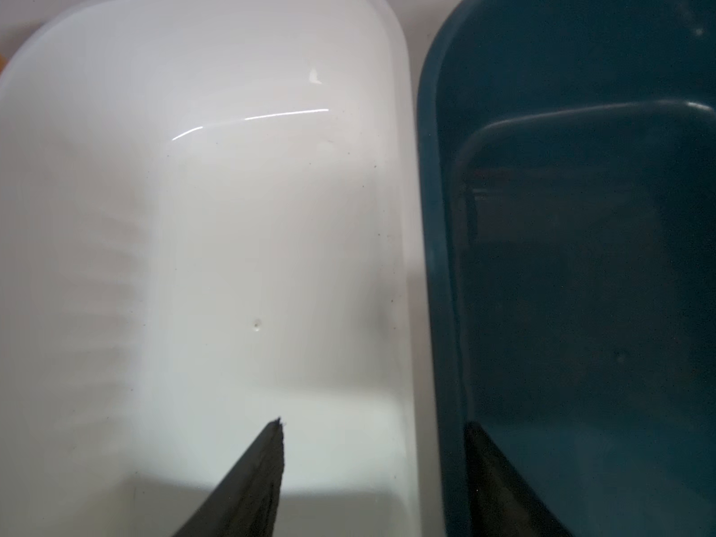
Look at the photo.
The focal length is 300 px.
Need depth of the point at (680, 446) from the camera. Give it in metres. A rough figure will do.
0.11 m

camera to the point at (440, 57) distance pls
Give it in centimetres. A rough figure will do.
8 cm

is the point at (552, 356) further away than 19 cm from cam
Nope

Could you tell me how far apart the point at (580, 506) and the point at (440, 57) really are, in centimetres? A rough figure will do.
16 cm

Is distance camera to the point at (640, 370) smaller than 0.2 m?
Yep

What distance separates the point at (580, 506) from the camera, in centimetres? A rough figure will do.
11 cm

